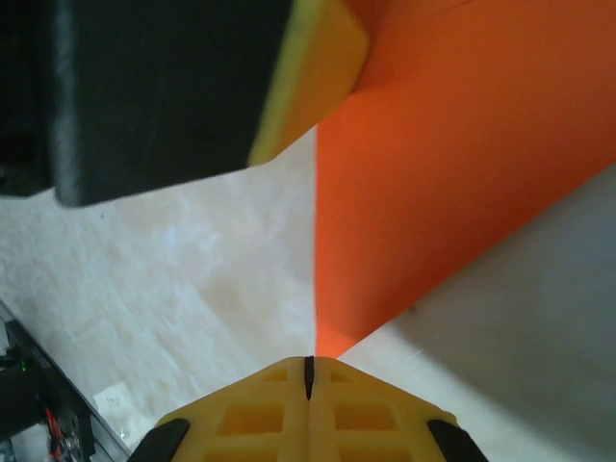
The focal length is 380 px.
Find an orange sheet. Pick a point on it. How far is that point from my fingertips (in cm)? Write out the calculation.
Where the fingertips would meet: at (310, 378), depth ≈ 9.3 cm
Orange sheet: at (477, 117), depth ≈ 8.0 cm
Ahead = object depth − fingertip depth = 8.0 − 9.3 = -1.3 cm
Right of the fingertips ≈ 3.5 cm
Down from the fingertips ≈ -6.0 cm
Total distance = √(ahead² + right² + down²) = √((-1.3)² + 3.5² + (-6.0)²) = 7.1 cm
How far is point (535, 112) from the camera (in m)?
0.073
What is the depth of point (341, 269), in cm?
11.2
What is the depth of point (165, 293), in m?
0.185
